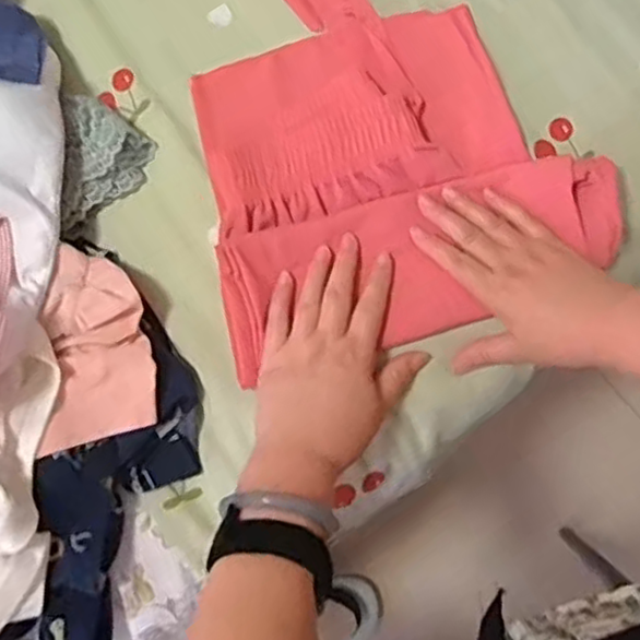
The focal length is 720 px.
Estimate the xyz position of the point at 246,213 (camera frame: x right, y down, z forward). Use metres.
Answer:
(-0.053, -0.082, 0.528)

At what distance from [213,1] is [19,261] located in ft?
0.876

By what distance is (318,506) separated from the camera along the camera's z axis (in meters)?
0.439

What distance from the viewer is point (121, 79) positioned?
22.64 inches

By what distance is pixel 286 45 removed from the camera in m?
0.568

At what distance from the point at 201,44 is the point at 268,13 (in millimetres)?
62

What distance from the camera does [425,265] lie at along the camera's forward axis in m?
0.529

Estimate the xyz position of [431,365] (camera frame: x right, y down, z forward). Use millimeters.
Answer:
(86, 30, 544)

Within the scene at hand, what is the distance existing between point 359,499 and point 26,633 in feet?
0.778

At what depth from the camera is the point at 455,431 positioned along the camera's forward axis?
22.03 inches

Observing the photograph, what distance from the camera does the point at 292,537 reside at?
0.428 metres

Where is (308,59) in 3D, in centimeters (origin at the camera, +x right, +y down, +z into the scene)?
(-0.8, -21.4, 55.8)

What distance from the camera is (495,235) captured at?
0.522 m

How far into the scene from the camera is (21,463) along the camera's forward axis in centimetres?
48.5

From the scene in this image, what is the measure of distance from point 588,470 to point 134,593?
2.292 feet

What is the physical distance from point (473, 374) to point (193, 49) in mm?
347

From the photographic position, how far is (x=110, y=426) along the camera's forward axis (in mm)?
505

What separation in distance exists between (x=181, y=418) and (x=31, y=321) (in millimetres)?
123
